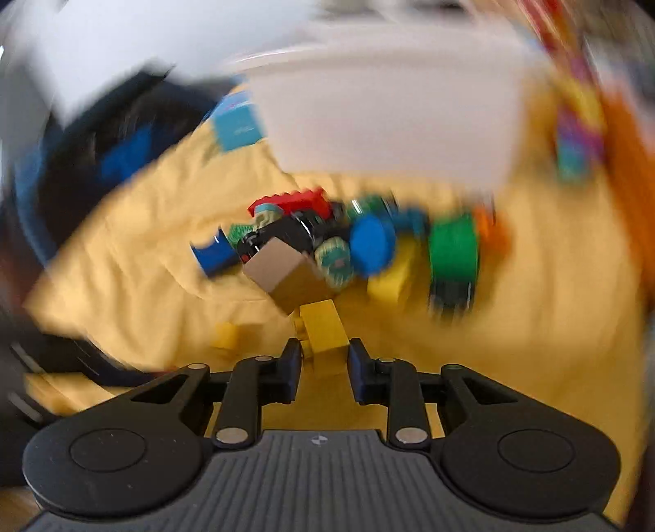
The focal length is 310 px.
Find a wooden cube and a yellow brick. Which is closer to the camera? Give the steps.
Wooden cube: at (287, 274), depth ≈ 16.6 cm
Yellow brick: at (324, 327), depth ≈ 13.7 cm
Depths: 13.7 < 16.6
Answer: yellow brick
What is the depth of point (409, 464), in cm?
4.7
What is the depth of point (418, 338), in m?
0.182
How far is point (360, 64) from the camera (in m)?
0.185
